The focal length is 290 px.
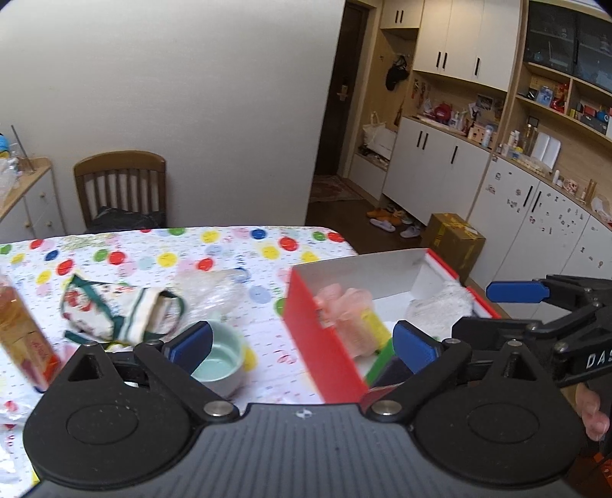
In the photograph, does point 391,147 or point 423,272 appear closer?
point 423,272

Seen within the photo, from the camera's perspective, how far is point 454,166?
1.87 metres

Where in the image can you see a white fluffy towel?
[448, 303]

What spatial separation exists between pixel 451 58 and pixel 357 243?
5.618 ft

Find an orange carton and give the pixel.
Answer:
(23, 337)

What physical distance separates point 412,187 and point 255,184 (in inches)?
60.69

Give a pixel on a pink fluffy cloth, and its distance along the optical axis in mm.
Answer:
(344, 307), 371 mm

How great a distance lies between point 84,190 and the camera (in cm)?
95.8

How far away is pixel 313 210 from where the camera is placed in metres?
2.54

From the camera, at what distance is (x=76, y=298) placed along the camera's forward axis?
0.33 meters

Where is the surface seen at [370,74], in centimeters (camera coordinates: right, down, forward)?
(70.2, -191.2, 253.4)

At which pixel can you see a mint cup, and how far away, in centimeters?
[218,360], 34.8 centimeters

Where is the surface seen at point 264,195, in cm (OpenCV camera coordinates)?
(-19.4, -29.9, 139.9)

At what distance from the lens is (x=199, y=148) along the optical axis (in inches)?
44.60

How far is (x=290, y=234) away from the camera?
2.206 feet

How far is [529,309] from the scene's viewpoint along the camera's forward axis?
1398mm

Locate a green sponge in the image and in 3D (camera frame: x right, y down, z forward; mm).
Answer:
[381,358], at (94, 125, 324)

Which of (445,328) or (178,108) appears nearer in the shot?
(445,328)

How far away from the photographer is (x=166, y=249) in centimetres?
54.8

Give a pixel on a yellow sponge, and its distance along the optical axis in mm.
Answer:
(373, 326), 390 mm

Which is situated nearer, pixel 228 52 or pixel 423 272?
pixel 423 272

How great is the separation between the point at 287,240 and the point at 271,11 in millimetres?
1018

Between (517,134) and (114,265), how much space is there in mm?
2272
